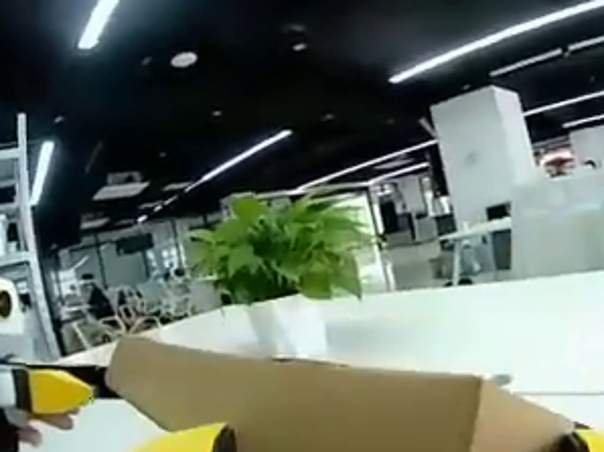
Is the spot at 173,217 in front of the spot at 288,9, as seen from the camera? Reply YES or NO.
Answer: NO.
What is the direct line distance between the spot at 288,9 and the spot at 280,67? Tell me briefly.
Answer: Close to 2.9 feet.
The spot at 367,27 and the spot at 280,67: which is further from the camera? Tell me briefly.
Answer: That would be the spot at 280,67.
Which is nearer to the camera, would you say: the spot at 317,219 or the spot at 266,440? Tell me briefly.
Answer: Closer: the spot at 266,440
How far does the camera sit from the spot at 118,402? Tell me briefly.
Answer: 2.5 feet from the camera.
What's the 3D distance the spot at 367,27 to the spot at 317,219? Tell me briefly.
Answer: They're about 9.7 feet apart.
